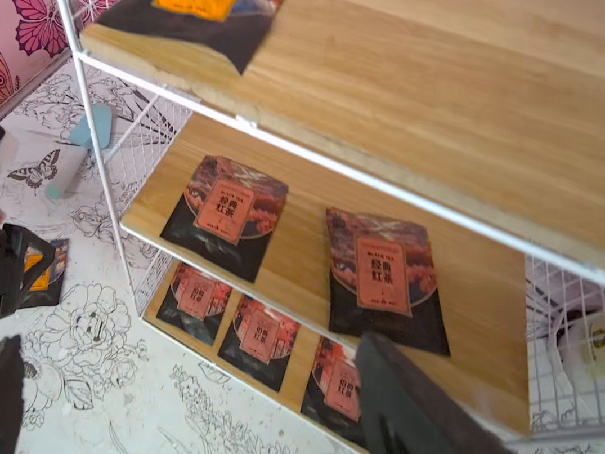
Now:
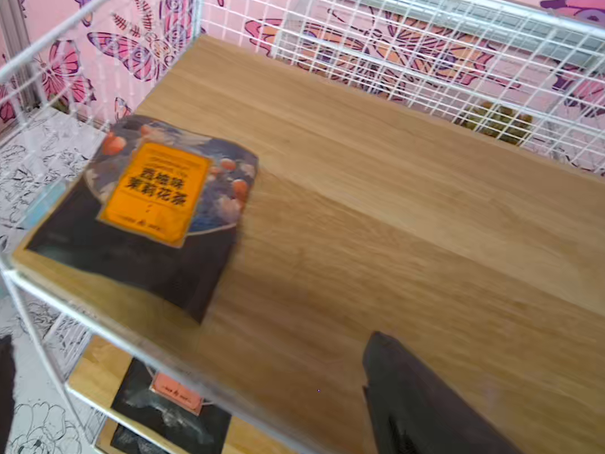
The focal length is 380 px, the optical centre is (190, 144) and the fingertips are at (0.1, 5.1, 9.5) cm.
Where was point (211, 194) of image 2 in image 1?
out of view
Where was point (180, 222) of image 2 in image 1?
[223, 7]
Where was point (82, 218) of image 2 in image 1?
[140, 4]
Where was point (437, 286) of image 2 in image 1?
[457, 60]
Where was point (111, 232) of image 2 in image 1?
[164, 14]
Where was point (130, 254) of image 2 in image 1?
[180, 25]
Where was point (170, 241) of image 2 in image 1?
[214, 17]
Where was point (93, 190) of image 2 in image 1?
out of view
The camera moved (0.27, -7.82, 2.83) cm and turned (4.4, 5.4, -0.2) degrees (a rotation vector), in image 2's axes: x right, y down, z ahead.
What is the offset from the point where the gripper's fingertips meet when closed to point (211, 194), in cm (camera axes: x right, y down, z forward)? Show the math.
Same point in image 1: out of view, so can't triangulate
Depth by eye ~ 17.4 cm
Right of the camera = (x - centre x) * depth / focal length = (211 - 190) * 17.4 / 380 = 1.0 cm
Down from the camera = (y - centre y) * depth / focal length = (194 - 144) * 17.4 / 380 = 2.3 cm
From the fingertips = (right, down, depth) - fingertips = (1.0, 2.3, 17.4) - (0.1, 5.1, 9.5) = (0.9, -2.8, 7.9) cm
Between the fingers? no
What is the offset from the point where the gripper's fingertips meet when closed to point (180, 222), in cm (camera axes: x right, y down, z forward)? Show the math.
Same point in image 1: (223, 7)
Lens distortion: small, but non-square pixels can throw off triangulation
Depth by eye ~ 16.1 cm
Right of the camera ~ -0.4 cm
Down from the camera ~ 3.1 cm
From the fingertips = (right, down, depth) - fingertips = (-0.4, 3.1, 16.1) - (0.1, 5.1, 9.5) = (-0.5, -2.0, 6.6) cm
Between the fingers? no
